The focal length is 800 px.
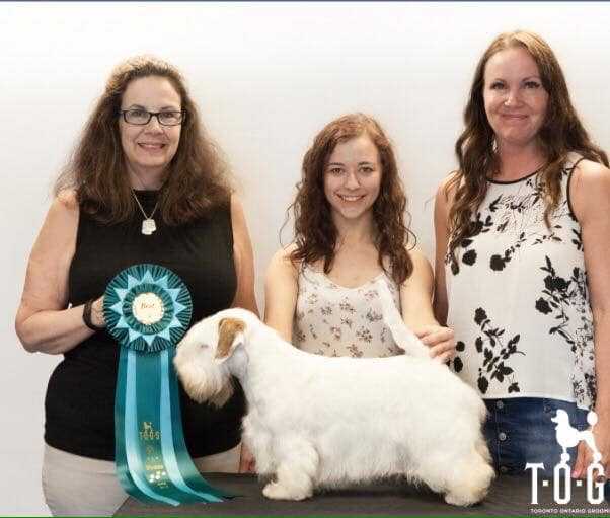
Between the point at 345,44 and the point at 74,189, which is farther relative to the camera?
the point at 345,44

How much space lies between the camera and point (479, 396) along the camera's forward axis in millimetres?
1926

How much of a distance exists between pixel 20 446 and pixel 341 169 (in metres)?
1.74

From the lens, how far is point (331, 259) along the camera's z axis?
2.26 m

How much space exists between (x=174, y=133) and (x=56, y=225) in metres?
0.43

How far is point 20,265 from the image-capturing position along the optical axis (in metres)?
2.99

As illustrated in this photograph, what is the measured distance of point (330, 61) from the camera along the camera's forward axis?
286 centimetres

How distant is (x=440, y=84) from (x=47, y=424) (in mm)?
1735

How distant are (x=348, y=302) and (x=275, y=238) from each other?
2.61ft

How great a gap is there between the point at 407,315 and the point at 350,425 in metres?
0.50

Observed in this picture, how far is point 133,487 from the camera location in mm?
2008

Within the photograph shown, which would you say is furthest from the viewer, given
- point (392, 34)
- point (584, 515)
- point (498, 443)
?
point (392, 34)

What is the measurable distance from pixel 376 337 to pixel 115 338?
2.32ft

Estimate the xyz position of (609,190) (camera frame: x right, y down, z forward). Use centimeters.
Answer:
(78, -18, 204)

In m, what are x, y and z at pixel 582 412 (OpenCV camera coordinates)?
(0.71, 0.39, 2.04)

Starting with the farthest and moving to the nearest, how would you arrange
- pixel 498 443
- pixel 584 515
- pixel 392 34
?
pixel 392 34
pixel 498 443
pixel 584 515

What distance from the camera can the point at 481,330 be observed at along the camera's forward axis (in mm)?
2104

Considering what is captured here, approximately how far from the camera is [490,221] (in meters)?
2.16

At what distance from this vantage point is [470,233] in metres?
2.18

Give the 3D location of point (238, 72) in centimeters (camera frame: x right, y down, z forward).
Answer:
(-24, -68, 289)

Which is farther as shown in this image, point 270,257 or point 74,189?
point 270,257

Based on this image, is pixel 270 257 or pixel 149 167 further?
pixel 270 257

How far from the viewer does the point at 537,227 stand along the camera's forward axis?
2074 mm
